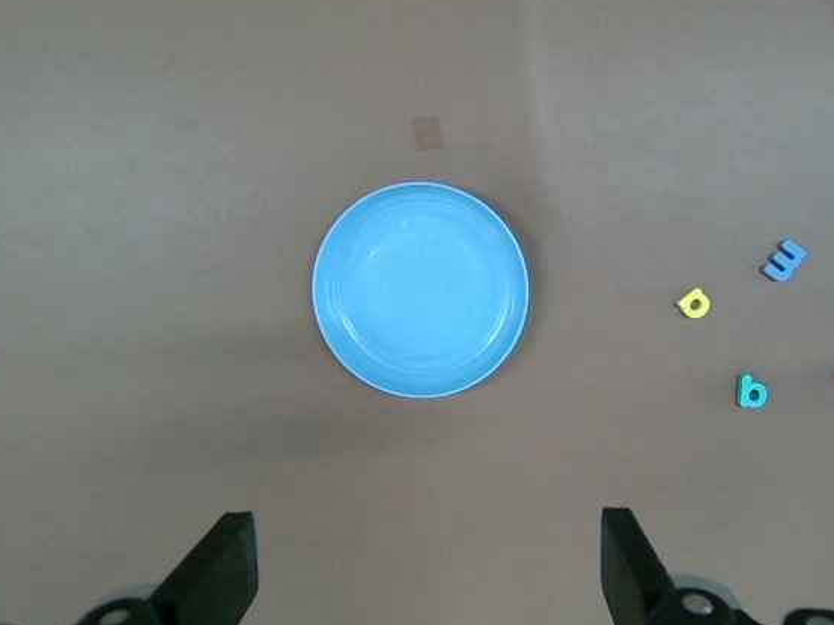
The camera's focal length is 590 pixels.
depth from camera for the blue plate seen at 422,289
55.1cm
The blue plate seen at 422,289 sideways from the fingers: how far?
3.4cm to the left
In the eye-in-hand camera, how far vertically is the blue plate seen at 422,289 from the gripper's approach line?
3.8cm up
